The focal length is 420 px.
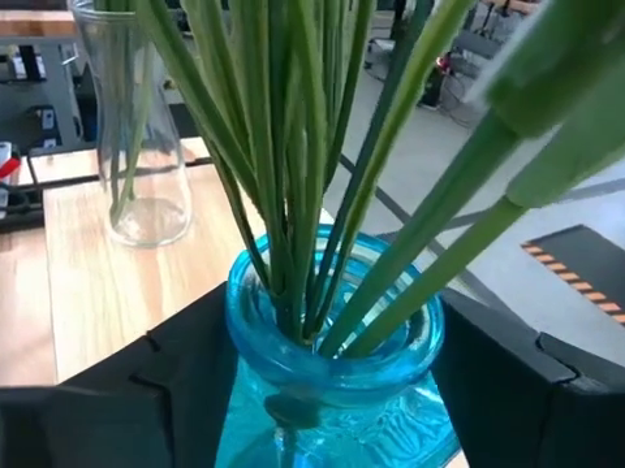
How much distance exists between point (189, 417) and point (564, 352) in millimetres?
61

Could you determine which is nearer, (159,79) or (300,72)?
(300,72)

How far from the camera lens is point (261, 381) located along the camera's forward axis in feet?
0.282

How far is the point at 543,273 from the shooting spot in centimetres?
184.1

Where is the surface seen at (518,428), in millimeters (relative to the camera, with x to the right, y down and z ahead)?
(32, 30, 66)

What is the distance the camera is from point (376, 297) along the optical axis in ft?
0.263

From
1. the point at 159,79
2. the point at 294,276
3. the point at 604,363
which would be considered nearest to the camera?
the point at 604,363

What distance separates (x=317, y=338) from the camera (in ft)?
0.300

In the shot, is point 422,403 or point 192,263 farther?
point 192,263

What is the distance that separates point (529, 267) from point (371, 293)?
2.015 metres

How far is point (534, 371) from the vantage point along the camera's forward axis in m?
0.062

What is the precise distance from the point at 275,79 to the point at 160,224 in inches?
9.76

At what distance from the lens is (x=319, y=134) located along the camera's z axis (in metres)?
0.074

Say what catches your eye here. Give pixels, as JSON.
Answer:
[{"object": "clear glass vase", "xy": [139, 143]}]

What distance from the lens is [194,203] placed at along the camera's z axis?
333mm

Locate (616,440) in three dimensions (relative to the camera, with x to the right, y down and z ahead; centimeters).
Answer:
(3.5, 2.4, 4.9)

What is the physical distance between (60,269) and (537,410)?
275 millimetres

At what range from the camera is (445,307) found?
0.089 m
